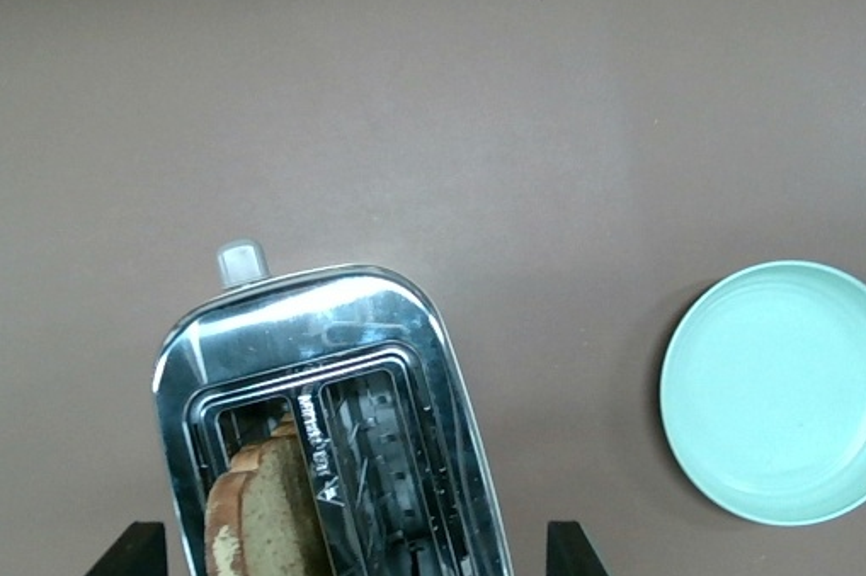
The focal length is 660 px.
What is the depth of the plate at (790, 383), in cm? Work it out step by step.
True size ≈ 19.8 cm
Edge pixels: (789, 262), (789, 524)
Size in pixels = 524 - 262 = 262 px
Distance = focal length * true size / size in pixels = 660 * 19.8 / 262 = 49.9 cm
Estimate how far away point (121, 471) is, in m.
0.498
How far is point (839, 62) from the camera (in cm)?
51.9
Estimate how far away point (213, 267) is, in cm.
50.3
